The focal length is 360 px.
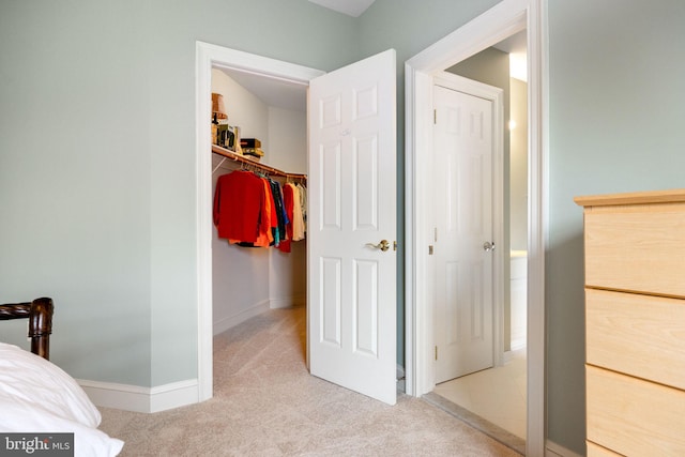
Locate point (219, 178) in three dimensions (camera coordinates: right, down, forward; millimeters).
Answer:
(-1181, -485, 3498)

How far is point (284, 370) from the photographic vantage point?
2.74 m

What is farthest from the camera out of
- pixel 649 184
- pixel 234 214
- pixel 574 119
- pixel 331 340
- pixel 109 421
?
pixel 234 214

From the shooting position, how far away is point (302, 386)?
8.09 feet

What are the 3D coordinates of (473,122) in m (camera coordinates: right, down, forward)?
(0.99, -0.80, 2.74)

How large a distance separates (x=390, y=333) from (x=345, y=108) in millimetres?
1475

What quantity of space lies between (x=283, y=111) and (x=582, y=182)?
4.40m

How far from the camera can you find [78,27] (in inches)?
85.0

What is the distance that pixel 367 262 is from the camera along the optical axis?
7.55ft

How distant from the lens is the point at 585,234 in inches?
38.1

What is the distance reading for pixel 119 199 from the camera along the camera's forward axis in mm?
2162

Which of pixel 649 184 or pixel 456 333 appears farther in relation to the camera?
pixel 456 333

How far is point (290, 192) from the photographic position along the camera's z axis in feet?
15.0

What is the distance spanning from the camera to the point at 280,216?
386 centimetres

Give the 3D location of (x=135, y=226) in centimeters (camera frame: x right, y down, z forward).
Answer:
(-123, -1, 216)

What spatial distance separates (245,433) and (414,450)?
87 cm

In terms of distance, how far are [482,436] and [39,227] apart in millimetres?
2765

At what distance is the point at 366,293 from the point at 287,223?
1.97m

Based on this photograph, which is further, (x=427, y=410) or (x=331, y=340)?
(x=331, y=340)

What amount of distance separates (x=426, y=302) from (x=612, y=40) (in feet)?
5.33

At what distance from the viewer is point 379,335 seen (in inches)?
88.1

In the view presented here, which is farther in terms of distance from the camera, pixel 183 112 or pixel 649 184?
pixel 183 112

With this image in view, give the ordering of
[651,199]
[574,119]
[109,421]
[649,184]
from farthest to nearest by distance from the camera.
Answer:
[109,421], [574,119], [649,184], [651,199]
